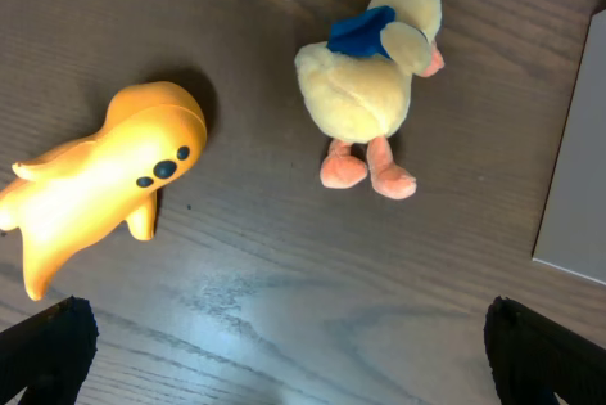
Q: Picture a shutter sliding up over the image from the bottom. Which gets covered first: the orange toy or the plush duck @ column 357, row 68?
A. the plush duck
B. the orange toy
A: B.
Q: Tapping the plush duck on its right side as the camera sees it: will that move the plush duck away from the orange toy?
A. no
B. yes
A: A.
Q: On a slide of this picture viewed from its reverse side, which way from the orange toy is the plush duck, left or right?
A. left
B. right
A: A.
